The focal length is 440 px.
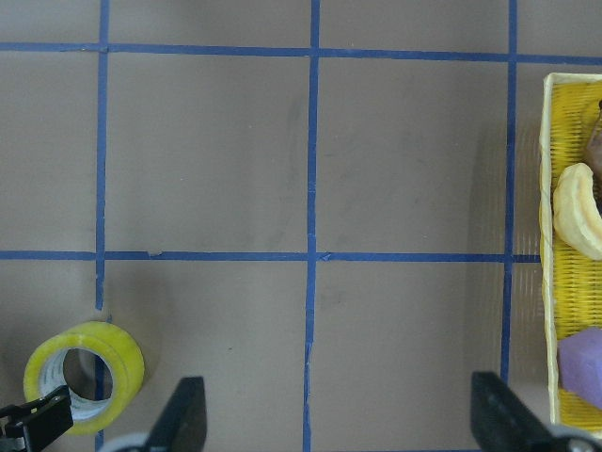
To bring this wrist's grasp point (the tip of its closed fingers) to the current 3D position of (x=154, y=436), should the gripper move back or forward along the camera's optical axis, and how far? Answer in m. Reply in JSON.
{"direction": "back", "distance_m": 0.049}

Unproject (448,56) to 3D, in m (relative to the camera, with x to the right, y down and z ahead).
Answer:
(0.171, -0.199, 0.510)

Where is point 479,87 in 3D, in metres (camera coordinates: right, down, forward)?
(0.208, -0.165, 0.513)

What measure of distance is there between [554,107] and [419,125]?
0.503ft

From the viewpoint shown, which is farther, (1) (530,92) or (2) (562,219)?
(1) (530,92)

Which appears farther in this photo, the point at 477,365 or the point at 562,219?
the point at 477,365

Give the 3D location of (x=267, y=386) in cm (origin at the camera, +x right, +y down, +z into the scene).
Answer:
(-4.1, 18.7, 51.5)

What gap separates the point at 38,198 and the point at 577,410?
0.661 metres

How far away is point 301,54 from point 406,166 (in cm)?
17.8

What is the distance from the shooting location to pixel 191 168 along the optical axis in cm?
50.3

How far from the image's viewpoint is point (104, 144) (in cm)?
49.8

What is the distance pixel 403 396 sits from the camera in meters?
0.522

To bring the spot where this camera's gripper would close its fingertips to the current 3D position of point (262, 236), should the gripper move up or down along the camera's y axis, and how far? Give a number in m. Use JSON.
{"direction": "up", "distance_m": 0.047}

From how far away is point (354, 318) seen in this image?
1.695 feet

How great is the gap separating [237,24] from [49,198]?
29.3cm

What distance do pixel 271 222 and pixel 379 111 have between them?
18.1cm

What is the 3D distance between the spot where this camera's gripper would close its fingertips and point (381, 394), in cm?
39.6

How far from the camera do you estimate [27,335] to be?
503mm

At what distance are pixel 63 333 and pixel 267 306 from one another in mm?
218

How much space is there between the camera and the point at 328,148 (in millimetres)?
509

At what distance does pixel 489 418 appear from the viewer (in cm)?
13.1

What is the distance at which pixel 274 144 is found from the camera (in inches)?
19.92

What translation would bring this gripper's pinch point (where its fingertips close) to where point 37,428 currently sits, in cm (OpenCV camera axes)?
(-21.8, 9.9, 17.7)

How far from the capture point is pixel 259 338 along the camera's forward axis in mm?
513
